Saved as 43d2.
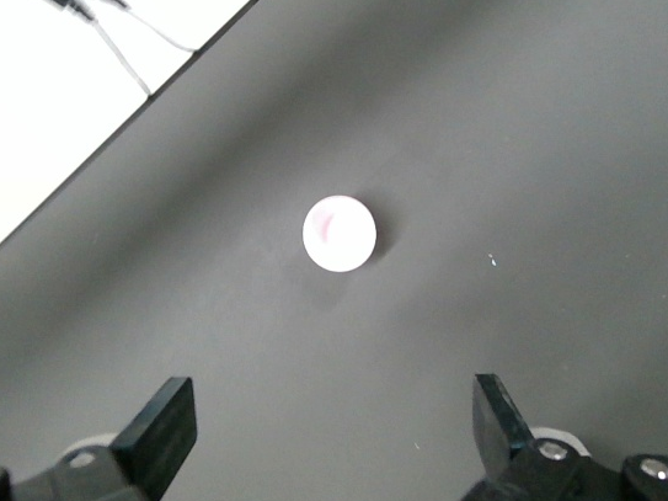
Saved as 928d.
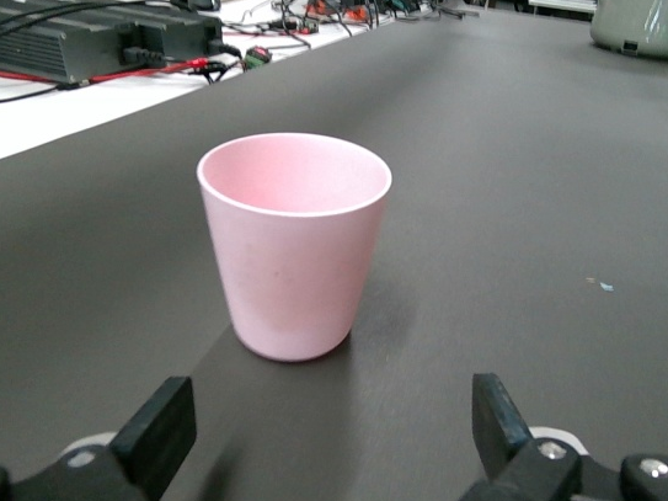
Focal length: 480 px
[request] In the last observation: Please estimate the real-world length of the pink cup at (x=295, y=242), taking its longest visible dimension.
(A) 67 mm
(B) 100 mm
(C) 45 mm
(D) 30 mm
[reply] B
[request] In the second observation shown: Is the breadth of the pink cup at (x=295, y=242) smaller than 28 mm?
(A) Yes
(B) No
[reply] B
